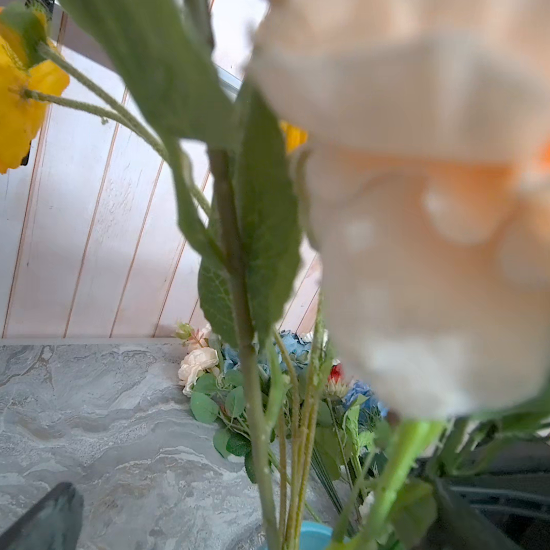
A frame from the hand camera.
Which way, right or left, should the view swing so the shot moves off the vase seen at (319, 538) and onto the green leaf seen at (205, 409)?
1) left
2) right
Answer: 1) left
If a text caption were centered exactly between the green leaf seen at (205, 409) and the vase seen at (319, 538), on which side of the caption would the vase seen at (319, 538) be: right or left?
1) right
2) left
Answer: 1) right
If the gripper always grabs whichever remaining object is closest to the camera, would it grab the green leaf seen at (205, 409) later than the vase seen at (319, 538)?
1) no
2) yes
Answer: 2) yes
